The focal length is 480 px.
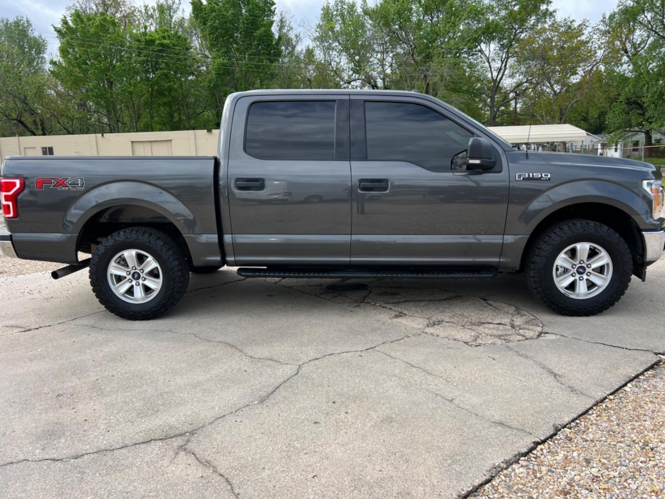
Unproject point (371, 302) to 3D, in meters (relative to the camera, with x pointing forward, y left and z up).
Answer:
(4.90, -0.40, -0.54)

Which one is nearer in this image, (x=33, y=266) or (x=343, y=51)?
(x=33, y=266)

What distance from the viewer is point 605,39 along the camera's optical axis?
37.3 metres

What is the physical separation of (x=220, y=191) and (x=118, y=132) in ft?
141

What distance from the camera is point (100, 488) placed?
2.18 m

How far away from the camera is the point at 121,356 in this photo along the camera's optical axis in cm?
365

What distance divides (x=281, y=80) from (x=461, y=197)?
124 ft

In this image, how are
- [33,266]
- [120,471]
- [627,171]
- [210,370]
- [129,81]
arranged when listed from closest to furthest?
1. [120,471]
2. [210,370]
3. [627,171]
4. [33,266]
5. [129,81]

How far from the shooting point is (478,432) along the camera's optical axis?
8.41 feet

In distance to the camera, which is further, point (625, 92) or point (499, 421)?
point (625, 92)

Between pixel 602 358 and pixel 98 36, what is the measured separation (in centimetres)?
4097

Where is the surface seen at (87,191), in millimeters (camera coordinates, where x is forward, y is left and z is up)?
(4211, 2150, 513)

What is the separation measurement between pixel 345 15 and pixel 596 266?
39182mm

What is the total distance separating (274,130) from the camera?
4.34 m

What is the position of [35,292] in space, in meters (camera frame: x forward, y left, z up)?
(5.58, 3.46, -0.50)

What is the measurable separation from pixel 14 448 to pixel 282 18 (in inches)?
1703

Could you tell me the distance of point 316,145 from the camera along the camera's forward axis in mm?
4305

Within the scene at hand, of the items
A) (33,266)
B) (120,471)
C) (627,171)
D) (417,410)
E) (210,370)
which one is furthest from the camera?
(33,266)

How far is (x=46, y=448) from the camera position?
2.49 metres

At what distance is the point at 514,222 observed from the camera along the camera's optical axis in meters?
4.19

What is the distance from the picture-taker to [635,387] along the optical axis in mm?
3053

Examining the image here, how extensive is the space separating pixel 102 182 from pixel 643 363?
178 inches

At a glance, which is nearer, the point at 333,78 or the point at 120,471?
the point at 120,471
